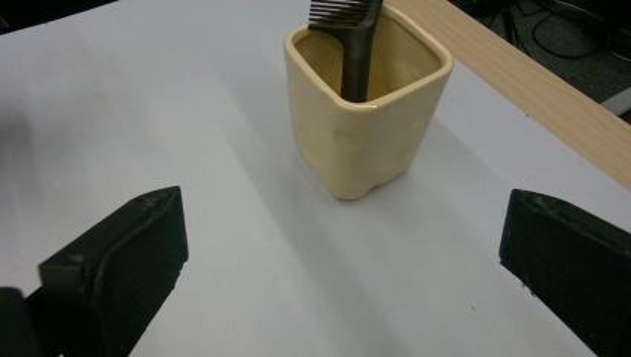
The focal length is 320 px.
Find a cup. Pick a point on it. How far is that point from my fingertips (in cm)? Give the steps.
Where the fingertips would meet: pixel (340, 197), depth ≈ 11.2 cm
Cup: pixel (357, 139), depth ≈ 18.5 cm
Ahead = object depth - fingertip depth = 18.5 - 11.2 = 7.3 cm
Right of the fingertips ≈ 1.6 cm
Down from the fingertips ≈ -2.9 cm
Total distance = sqrt(ahead^2 + right^2 + down^2) = sqrt(7.3^2 + 1.6^2 + (-2.9)^2) = 8.0 cm
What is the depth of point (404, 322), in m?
0.214
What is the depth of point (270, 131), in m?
0.300
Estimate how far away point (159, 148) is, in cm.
29.2
